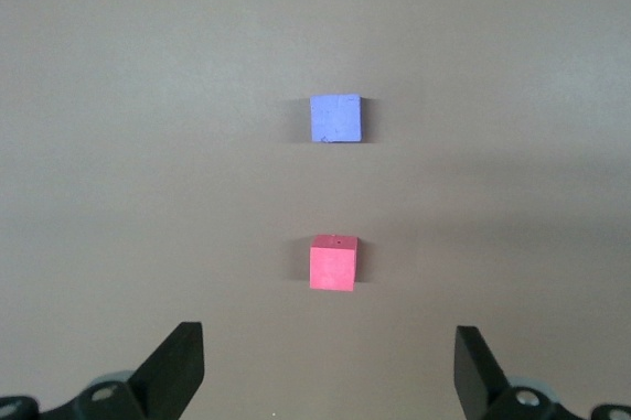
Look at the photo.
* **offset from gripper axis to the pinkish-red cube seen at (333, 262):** left 2.1 centimetres and down 7.3 centimetres
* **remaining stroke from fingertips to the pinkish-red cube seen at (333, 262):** 40.5 centimetres
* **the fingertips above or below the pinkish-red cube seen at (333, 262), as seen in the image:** below
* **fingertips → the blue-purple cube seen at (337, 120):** 40.6 centimetres
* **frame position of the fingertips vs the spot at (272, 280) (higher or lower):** lower
